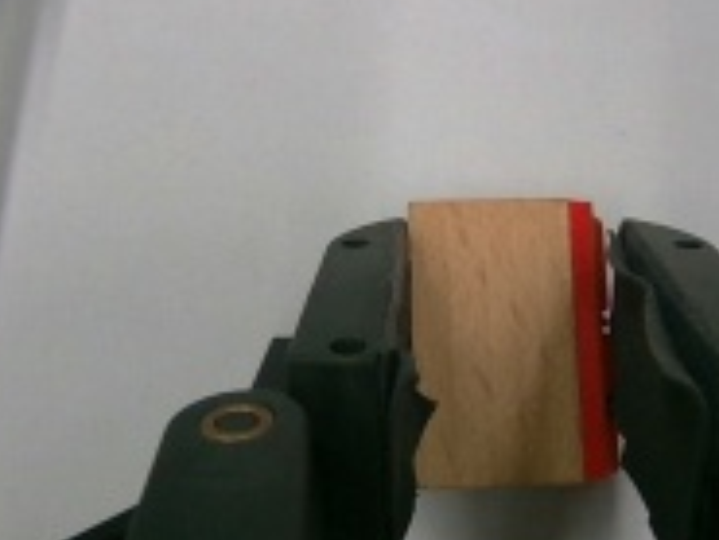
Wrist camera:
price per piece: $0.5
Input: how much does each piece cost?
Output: $0.5
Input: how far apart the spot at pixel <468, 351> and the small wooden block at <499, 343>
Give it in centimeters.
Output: 0.4 cm
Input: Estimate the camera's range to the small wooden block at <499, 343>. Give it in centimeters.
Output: 9.1 cm
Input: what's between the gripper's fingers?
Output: it has a wooden block with a red side between its fingers.
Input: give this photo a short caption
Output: robot gripper with a wooden block
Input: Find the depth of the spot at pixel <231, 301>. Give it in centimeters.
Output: 11.7 cm
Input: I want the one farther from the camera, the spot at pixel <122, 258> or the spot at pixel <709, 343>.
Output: The spot at pixel <122, 258>
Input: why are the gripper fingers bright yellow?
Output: they aren't, they're dark grey or black
